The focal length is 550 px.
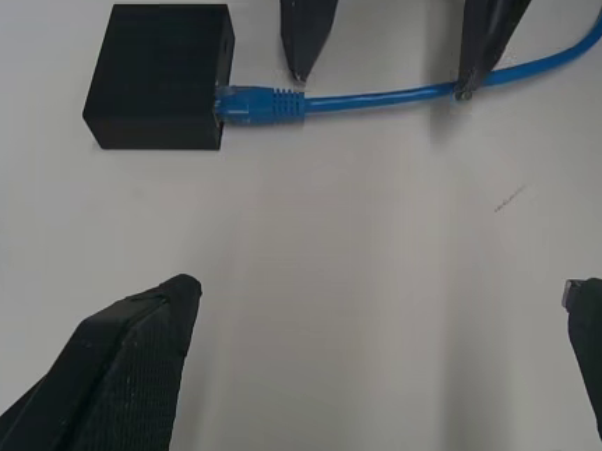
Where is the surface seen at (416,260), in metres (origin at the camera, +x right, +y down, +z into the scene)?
(0.039, 0.012, 0.185)

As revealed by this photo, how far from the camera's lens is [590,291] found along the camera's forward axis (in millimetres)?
89

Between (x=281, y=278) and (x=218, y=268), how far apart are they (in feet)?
0.070

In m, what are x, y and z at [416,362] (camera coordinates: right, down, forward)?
(0.037, 0.043, 0.170)

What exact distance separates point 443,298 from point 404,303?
0.044ft

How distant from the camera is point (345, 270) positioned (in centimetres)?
18.3

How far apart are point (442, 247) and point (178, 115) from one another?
4.00 inches

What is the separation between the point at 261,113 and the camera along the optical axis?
0.201 m

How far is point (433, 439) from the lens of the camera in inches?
6.29

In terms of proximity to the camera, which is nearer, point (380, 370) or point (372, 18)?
point (380, 370)

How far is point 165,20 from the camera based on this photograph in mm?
211

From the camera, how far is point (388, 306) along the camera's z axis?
178 millimetres

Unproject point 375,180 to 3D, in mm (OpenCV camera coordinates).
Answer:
(27, -16, 196)

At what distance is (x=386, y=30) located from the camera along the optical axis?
22.4cm

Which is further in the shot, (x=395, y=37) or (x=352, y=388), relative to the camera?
(x=395, y=37)

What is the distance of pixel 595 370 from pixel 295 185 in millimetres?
128

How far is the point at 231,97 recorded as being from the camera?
0.654 feet

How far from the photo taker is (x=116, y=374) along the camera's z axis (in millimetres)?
71

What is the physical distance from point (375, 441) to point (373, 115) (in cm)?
11.7
